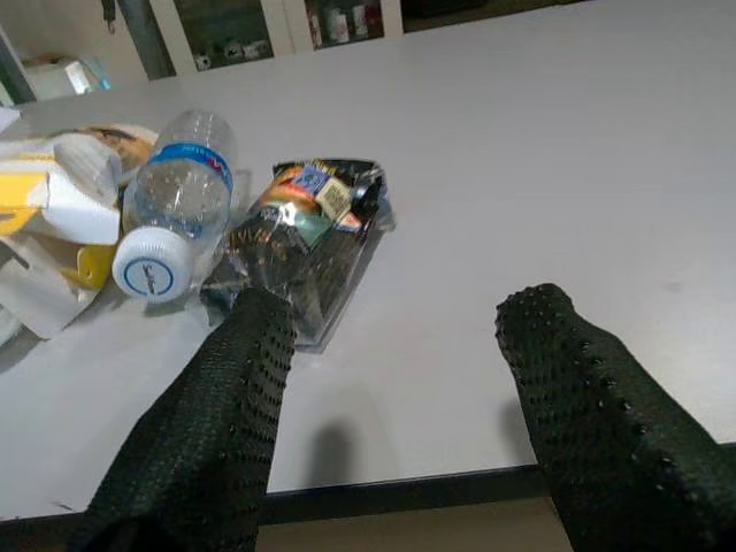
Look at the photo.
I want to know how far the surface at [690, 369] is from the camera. ~5.4 inches
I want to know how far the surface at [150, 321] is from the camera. ~7.7 inches
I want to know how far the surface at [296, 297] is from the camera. ~7.1 inches
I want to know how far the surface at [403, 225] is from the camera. ~8.7 inches
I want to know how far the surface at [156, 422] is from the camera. ~2.5 inches
